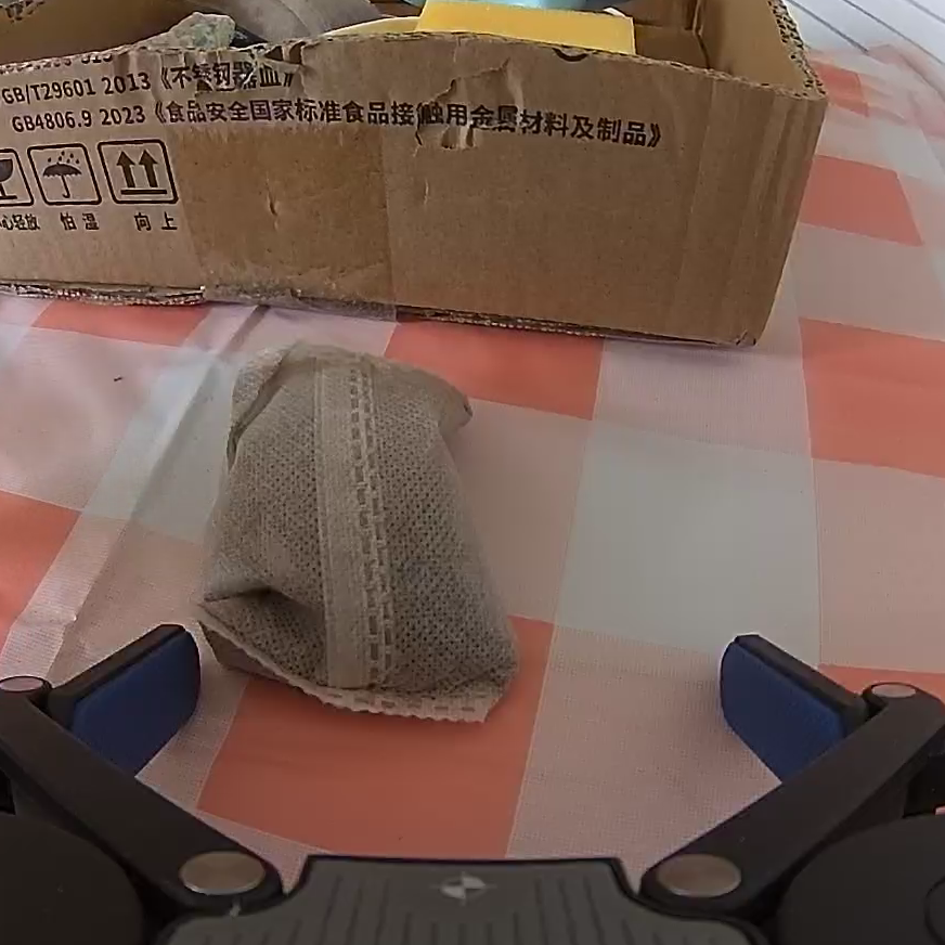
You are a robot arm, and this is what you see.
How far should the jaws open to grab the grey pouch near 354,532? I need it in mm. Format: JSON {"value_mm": 53}
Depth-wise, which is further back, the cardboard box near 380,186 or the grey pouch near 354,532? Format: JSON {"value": "cardboard box"}
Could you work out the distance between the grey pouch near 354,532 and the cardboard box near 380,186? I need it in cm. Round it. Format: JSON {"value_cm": 9}
